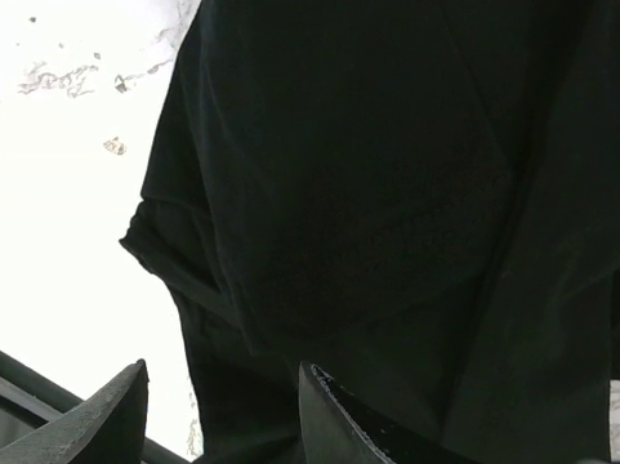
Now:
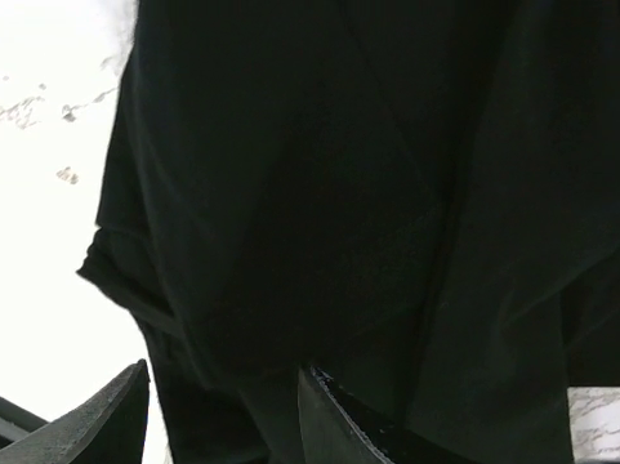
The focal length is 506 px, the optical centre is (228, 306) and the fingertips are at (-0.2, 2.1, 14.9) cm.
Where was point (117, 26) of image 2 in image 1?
out of view
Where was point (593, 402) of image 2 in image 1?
out of view
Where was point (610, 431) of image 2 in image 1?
out of view
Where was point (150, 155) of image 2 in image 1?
[214, 113]
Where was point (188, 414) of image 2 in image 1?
[220, 389]
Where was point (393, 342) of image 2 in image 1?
[447, 314]
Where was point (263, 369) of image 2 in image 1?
[316, 334]
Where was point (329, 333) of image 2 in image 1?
[385, 300]
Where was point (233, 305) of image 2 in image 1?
[289, 269]
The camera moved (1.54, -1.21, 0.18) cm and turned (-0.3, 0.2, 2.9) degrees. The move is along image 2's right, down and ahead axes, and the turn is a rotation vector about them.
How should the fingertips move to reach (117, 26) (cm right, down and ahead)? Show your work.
Match in image 1: out of view, so can't triangulate
Depth by eye ≈ 18.5 cm
Right of the camera ≈ -4.1 cm
Down from the camera ≈ -10.4 cm
From the fingertips = (right, down, depth) - fingertips = (-4.1, -10.4, 18.5) - (-0.2, 2.1, 14.9) = (-3.9, -12.5, 3.6) cm
Between the fingers? no
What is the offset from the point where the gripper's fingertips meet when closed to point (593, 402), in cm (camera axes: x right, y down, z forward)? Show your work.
Match in image 1: out of view, so can't triangulate
Depth by eye ≈ 20.2 cm
Right of the camera ≈ 14.8 cm
Down from the camera ≈ 3.9 cm
From the fingertips = (right, down, depth) - fingertips = (14.8, 3.9, 20.2) - (-0.2, 2.1, 14.9) = (15.0, 1.8, 5.3) cm
Between the fingers? no
